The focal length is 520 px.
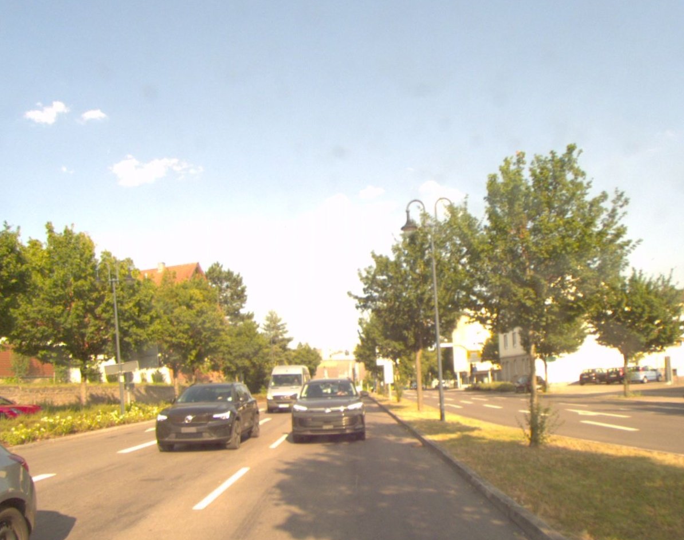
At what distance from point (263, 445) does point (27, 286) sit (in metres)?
8.01

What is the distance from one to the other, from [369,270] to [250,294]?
45.7 meters

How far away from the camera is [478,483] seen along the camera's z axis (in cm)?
695

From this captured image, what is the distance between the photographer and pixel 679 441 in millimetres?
10904

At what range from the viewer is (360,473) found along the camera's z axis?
8.64 m

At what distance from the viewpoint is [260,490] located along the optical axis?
7527mm

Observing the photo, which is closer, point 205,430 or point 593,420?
point 205,430

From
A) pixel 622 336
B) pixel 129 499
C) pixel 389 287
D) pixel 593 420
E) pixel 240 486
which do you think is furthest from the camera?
pixel 622 336

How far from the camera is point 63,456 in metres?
12.4

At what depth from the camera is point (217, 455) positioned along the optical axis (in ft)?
38.2

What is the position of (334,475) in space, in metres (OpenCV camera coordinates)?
(-0.13, 3.56, 8.64)

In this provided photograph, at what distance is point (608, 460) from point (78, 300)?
21.9 metres

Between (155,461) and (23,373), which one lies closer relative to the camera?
(155,461)

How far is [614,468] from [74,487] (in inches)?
349

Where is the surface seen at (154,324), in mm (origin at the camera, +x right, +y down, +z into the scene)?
(-8973, 2668, 25243)

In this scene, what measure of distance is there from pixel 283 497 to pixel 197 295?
1064 inches

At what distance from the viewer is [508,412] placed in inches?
845

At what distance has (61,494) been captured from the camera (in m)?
7.85

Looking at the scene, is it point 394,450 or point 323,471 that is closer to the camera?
point 323,471

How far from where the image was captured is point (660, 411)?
752 inches

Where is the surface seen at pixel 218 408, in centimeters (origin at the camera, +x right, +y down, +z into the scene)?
(-296, 327, 1210)

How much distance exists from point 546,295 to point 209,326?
2701cm

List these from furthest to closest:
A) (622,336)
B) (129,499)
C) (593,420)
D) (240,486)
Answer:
(622,336) → (593,420) → (240,486) → (129,499)
